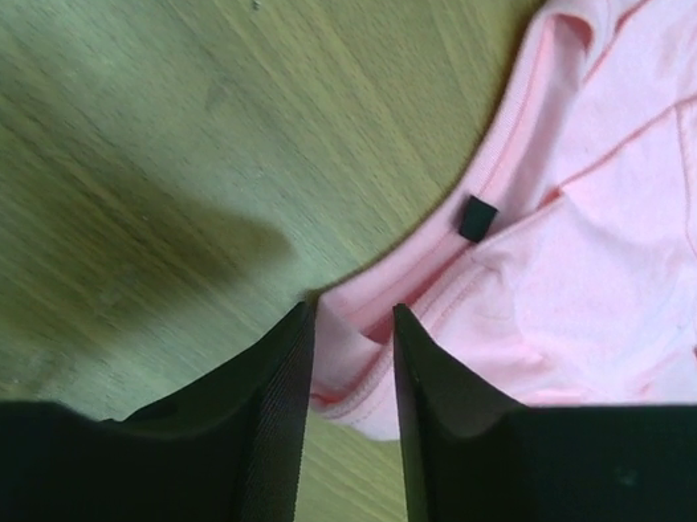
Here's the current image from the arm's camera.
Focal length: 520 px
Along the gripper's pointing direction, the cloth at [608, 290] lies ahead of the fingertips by 6.2 centimeters.
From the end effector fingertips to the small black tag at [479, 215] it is 7.3 centimeters.
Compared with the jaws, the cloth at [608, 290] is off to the right.
